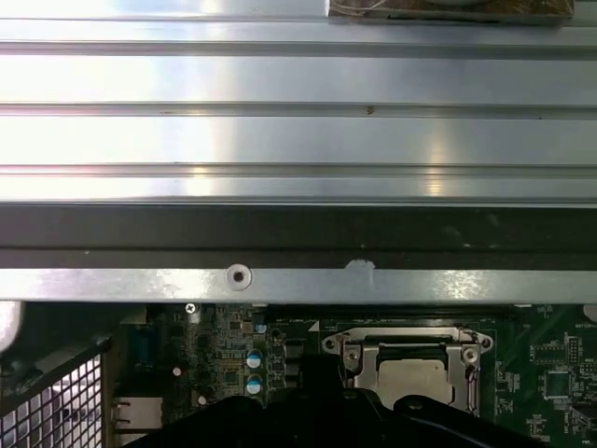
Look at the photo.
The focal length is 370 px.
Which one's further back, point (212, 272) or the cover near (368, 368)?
the cover near (368, 368)
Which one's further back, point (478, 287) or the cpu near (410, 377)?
the cpu near (410, 377)
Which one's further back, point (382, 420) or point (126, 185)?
point (126, 185)
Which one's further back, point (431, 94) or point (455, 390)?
point (431, 94)
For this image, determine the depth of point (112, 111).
approximately 241 millimeters
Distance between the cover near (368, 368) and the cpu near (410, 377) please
approximately 25 millimeters
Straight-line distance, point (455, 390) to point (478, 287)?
approximately 176 millimeters
